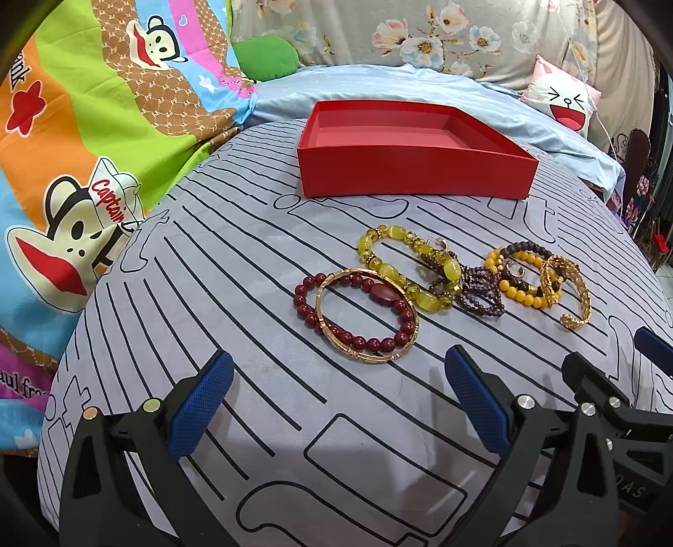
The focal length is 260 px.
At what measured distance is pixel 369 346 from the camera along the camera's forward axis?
0.130 m

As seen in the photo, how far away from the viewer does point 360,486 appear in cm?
8.5

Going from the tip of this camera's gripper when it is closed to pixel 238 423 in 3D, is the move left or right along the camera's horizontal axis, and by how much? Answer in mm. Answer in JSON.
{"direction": "left", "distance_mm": 49}

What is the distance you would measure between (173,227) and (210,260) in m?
0.080

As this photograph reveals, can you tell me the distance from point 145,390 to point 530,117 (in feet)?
3.147

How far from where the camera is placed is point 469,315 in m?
0.143

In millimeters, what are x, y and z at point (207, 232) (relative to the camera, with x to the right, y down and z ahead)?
(-115, -36, 207)

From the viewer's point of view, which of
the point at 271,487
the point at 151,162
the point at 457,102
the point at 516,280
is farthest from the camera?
the point at 457,102

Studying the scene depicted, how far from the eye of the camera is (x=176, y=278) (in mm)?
173

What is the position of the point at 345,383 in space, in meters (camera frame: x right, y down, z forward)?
(0.004, 0.055, 0.121)

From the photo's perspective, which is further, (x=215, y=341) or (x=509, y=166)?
(x=509, y=166)

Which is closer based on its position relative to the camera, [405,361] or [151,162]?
[405,361]

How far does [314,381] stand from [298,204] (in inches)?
6.23

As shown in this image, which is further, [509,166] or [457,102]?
[457,102]

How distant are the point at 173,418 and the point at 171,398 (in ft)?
0.036

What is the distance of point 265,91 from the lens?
559 mm

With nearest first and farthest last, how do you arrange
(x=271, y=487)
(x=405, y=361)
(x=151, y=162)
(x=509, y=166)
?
(x=271, y=487) → (x=405, y=361) → (x=509, y=166) → (x=151, y=162)

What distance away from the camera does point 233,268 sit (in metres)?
0.177

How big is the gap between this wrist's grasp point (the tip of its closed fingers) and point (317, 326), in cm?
1.6

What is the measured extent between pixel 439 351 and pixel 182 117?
55.0 centimetres

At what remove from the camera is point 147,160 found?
27.4 centimetres

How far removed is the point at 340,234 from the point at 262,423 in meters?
0.140

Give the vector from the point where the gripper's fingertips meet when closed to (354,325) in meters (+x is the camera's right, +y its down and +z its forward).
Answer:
(0.010, -0.005, 0.014)

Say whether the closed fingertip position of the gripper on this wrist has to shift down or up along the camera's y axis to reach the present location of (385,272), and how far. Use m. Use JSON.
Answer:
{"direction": "up", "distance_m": 0.035}

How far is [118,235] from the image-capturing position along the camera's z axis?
0.253m

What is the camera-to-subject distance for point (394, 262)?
175 millimetres

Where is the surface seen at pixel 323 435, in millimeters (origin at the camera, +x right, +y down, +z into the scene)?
(-6, 75, 103)
